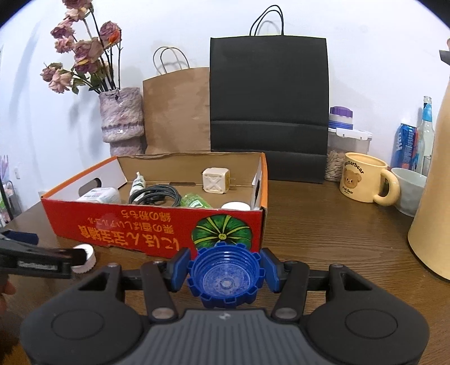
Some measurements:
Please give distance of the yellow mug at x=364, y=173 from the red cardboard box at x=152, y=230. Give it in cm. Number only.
35.3
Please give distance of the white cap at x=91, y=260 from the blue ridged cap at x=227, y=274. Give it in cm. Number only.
17.7
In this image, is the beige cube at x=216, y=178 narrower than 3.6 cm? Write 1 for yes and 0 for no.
0
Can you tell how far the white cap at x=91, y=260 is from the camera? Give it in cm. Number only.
20.0
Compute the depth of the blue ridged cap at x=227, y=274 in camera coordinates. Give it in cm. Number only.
12.3
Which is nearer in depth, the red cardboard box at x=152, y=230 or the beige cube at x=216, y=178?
red cardboard box
